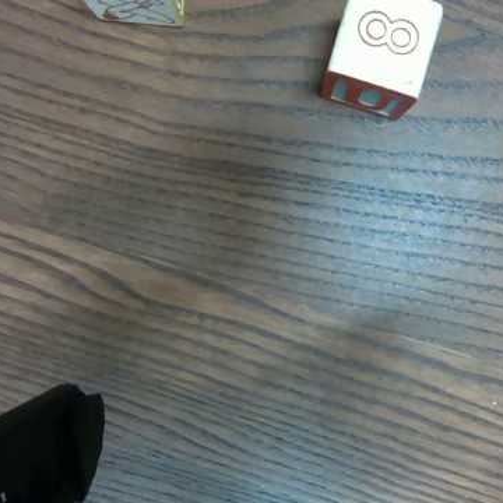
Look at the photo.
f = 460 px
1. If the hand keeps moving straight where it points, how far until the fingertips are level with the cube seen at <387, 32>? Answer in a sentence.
The forward offset of the cube seen at <387, 32> from the gripper's fingertips along the gripper's axis is 87 mm.
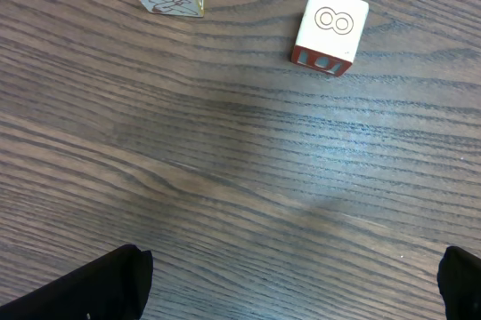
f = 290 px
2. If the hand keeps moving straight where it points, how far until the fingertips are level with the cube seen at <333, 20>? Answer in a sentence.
The forward offset of the cube seen at <333, 20> from the gripper's fingertips along the gripper's axis is 87 mm.
